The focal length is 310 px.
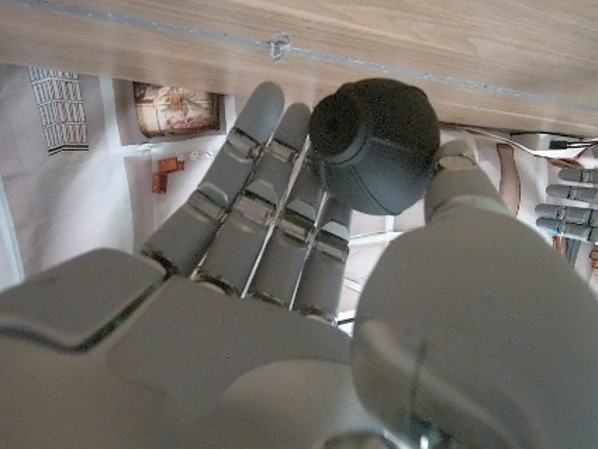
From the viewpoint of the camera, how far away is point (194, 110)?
546 millimetres

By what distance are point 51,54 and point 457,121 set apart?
2.279ft

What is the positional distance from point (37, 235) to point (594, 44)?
744 mm

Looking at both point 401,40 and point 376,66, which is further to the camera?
point 376,66

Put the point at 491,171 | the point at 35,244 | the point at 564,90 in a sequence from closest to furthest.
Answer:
the point at 564,90 → the point at 35,244 → the point at 491,171

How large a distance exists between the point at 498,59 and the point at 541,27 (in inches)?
2.89

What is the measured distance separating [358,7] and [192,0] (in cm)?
12.1

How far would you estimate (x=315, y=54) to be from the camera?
321 mm

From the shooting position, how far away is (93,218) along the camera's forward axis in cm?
54.1

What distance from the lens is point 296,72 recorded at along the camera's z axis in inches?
15.40

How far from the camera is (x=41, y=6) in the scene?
25.9 cm

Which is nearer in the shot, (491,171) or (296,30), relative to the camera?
(296,30)

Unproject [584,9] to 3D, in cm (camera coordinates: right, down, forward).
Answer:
(18.7, -13.0, 20.2)

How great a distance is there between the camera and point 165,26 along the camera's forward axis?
277mm

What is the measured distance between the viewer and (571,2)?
0.641ft

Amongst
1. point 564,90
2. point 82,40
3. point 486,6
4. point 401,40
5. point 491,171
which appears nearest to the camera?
point 486,6

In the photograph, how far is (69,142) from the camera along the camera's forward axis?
1.664ft

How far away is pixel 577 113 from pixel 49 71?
838 mm

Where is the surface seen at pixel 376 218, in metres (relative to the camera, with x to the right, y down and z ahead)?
(0.164, -0.011, 0.657)

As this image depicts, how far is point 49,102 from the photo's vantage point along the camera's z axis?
49.1 centimetres

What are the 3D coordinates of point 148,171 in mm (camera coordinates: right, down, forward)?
(-262, -86, 546)

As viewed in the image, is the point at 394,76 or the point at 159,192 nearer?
the point at 394,76

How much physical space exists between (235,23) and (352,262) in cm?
49.2
